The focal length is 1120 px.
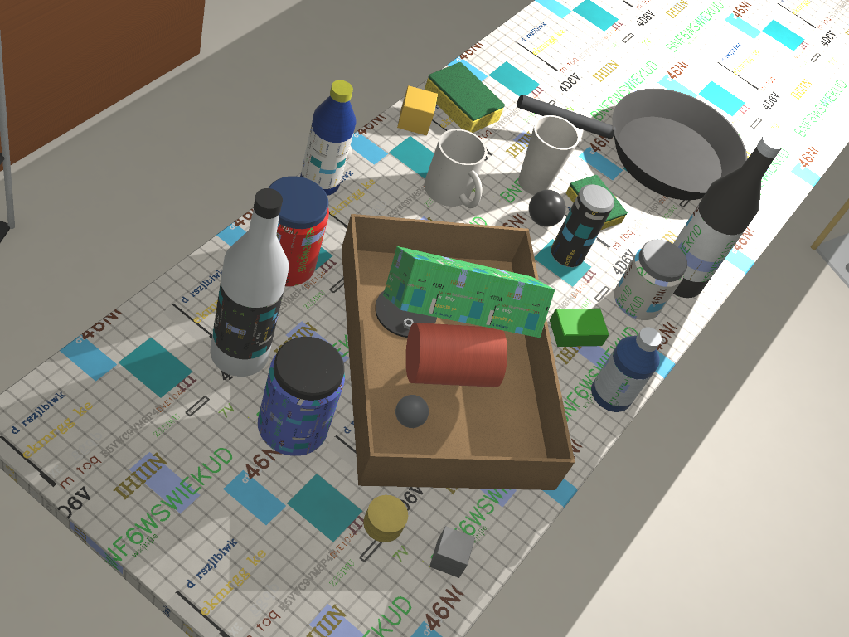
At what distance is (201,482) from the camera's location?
4.397 feet

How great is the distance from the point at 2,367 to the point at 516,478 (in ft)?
3.902

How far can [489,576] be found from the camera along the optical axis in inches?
53.45

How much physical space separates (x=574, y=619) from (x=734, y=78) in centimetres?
105.6

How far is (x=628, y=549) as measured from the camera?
88.35 inches

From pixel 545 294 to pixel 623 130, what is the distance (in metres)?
0.559

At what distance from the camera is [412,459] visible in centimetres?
134.7

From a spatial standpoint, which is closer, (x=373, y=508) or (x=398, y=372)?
(x=373, y=508)

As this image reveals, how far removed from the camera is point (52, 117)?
2455mm

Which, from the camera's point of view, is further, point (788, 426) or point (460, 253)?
point (788, 426)

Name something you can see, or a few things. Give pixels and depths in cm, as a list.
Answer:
- jar (301, 396): 128.3 cm
- mug (456, 355): 141.6 cm

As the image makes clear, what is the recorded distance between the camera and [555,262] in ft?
5.546

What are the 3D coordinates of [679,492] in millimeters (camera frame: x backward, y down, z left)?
(-2355, 365, -536)

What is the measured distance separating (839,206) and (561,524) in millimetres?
1362

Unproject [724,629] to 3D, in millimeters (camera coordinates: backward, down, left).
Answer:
(-2189, 607, -586)

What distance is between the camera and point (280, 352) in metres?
1.303

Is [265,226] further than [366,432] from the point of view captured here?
No

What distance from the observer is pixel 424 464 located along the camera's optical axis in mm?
1360
